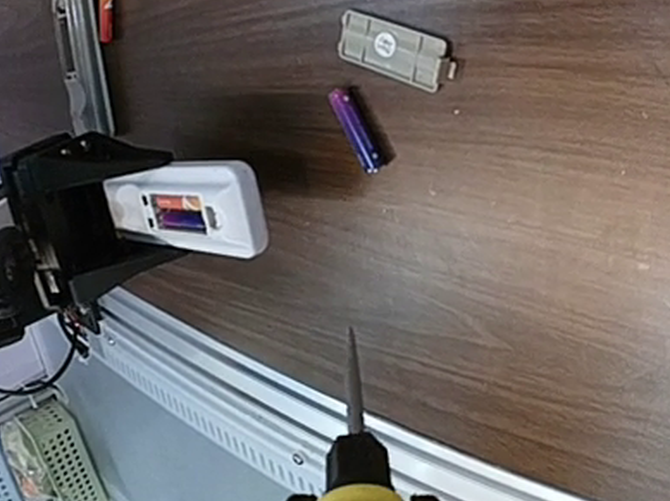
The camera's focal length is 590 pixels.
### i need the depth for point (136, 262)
Depth: 32.8 cm.

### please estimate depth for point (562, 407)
It's 26.6 cm away.

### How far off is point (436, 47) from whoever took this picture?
The depth is 23.6 cm.

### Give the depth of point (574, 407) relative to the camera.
26.1 cm or so.

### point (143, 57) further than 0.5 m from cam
No

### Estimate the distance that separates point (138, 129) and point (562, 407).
34.5 cm or so.

